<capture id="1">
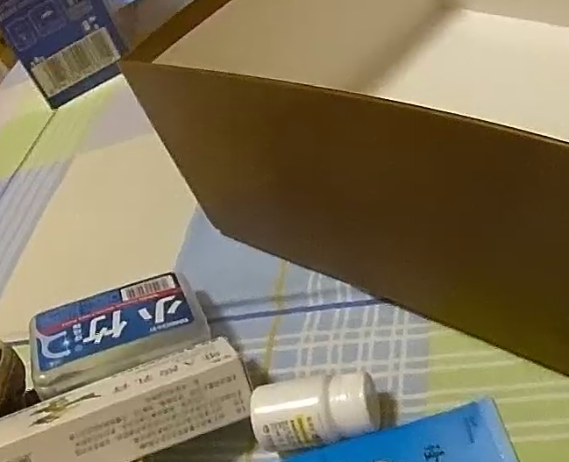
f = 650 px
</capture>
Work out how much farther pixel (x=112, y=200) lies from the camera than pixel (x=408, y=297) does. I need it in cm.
Approx. 16.3 cm.

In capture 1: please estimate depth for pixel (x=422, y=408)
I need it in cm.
Approx. 25.1 cm.

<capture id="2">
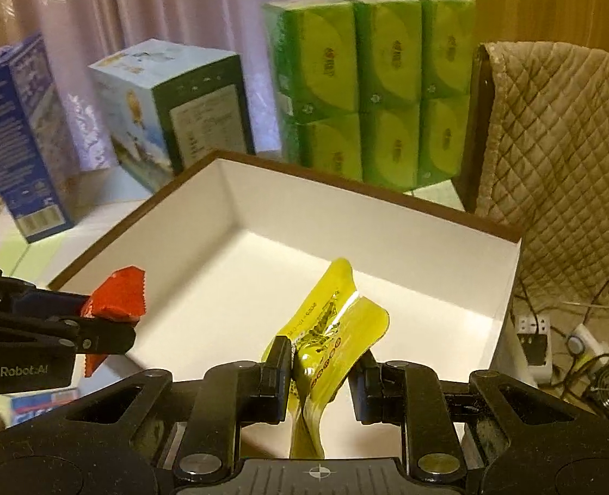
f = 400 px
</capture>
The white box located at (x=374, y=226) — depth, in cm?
Approx. 39.4 cm.

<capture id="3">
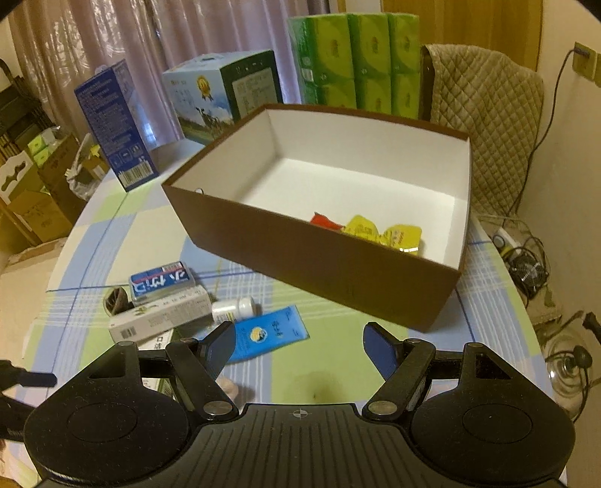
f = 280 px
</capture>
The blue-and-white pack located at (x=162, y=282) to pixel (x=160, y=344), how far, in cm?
Approx. 8.3 cm.

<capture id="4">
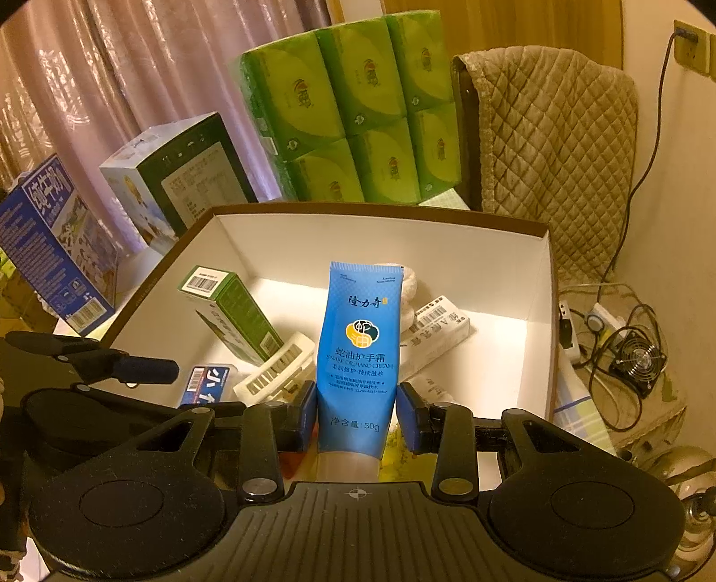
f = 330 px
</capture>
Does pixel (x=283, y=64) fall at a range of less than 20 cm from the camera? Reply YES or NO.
NO.

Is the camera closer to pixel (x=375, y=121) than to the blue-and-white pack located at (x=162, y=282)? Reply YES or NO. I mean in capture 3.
NO.

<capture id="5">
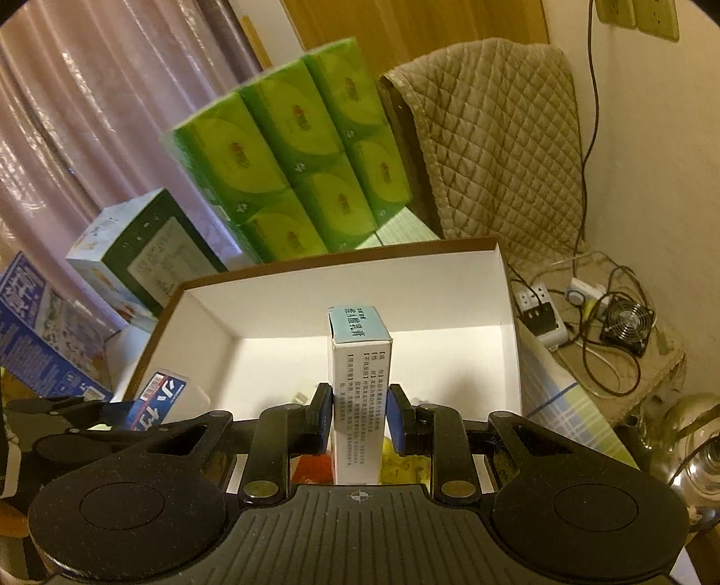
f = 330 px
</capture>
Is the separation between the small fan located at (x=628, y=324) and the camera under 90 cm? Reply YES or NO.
YES.

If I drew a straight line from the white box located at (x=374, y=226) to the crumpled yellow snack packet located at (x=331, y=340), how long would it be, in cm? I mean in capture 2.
Approx. 28.9 cm.

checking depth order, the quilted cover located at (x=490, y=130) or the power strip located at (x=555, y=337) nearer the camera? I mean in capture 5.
The quilted cover.

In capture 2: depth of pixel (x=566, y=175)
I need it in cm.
Approx. 59.6 cm.

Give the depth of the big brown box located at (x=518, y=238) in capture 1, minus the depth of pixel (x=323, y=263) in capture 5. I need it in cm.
-9.6 cm.

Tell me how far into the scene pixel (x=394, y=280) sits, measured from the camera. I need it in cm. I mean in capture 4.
Approx. 18.0 cm.

